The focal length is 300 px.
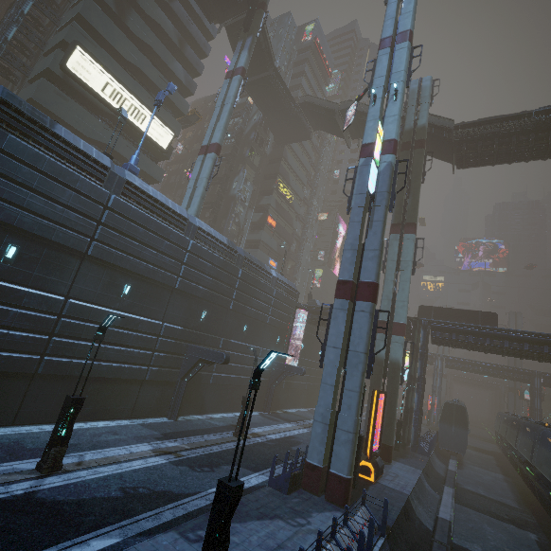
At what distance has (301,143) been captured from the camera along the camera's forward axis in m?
53.8

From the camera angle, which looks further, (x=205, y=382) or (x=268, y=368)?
(x=268, y=368)

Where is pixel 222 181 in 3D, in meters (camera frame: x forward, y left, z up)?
(41.90, 7.39, 13.13)

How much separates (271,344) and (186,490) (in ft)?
65.8

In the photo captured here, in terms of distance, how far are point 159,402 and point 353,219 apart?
56.4ft

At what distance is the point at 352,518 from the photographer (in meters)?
10.9

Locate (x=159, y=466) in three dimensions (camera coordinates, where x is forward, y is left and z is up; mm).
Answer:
(13277, 4963, -8165)

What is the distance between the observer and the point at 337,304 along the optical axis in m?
16.2

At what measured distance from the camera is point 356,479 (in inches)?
621

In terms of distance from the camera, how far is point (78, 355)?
51.9 ft

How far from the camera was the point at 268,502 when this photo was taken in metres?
12.3

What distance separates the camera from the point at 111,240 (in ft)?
55.2

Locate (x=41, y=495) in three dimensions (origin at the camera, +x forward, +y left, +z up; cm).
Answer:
(949, 711, -668)

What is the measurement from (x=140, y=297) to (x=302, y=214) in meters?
47.1

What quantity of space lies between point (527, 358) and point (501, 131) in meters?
20.6

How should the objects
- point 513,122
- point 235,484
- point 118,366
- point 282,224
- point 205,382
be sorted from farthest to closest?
point 282,224 → point 513,122 → point 205,382 → point 118,366 → point 235,484

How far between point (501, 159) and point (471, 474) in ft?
99.7

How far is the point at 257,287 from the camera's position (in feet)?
93.6

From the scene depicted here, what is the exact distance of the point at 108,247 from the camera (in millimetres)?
16762

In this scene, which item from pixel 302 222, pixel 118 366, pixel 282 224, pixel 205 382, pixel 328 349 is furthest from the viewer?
pixel 302 222

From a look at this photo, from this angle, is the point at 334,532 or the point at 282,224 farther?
the point at 282,224

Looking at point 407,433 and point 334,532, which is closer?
point 334,532

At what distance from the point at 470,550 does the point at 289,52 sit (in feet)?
208
